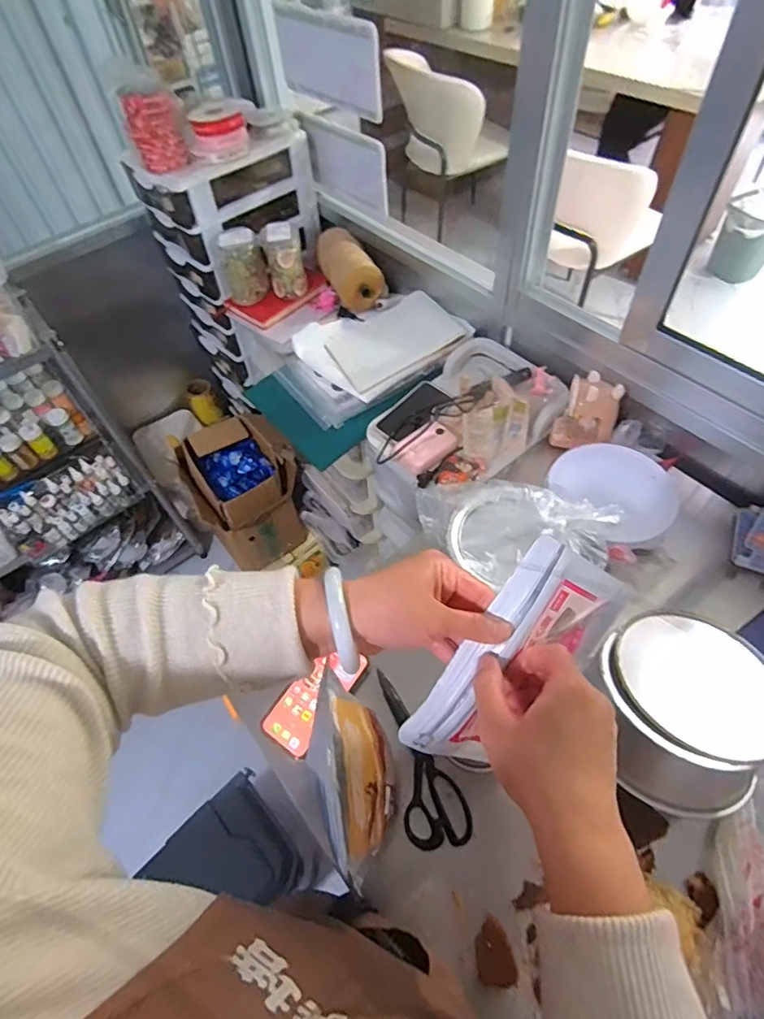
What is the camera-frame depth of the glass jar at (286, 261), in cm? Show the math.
Edges: (276, 222), (292, 301)
Real size across the line of sight ≈ 18.2 cm
Size in pixels = √((292 − 276)² + (301 − 222)²) = 81 px
Focal length ≈ 530 px
Depth = focal length × real size ÷ size in pixels = 530 × 18.2 ÷ 81 = 119.1 cm
